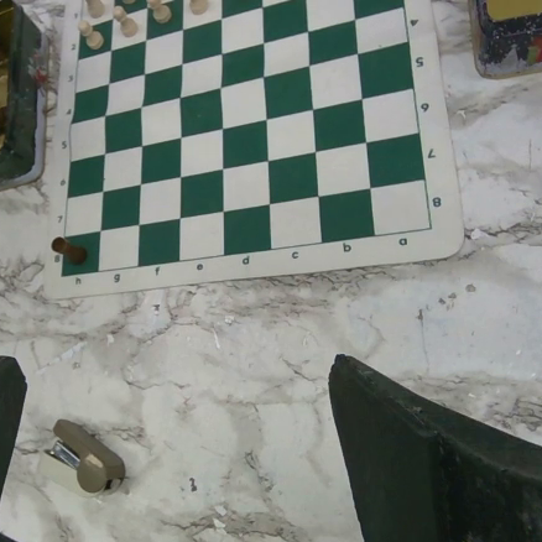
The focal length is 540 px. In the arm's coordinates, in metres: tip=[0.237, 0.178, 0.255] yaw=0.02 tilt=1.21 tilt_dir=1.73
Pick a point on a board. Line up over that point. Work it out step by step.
Board: pixel (253, 161)
Spot straight below the gripper: (316, 430)
Offset right in the image ≈ -0.031 m
Offset up in the image ≈ 0.209 m
Image right, in the arm's axes = (cos(yaw), sin(yaw)) = (cos(0.02), sin(0.02)) = (1.000, 0.020)
Image up, in the arm's axes = (-sin(yaw), cos(yaw)) = (-0.020, 1.000)
Move = offset right × image right + offset up × image up = -0.031 × (1.000, 0.020) + 0.209 × (-0.020, 1.000) = (-0.035, 0.208) m
Target = tip + move = (0.237, 0.178) + (-0.035, 0.208) = (0.202, 0.386) m
Distance to move = √((-0.035)² + 0.208²) = 0.211 m
Lined up to begin with (within 0.02 m)? 0.211 ≥ 0.02, so no
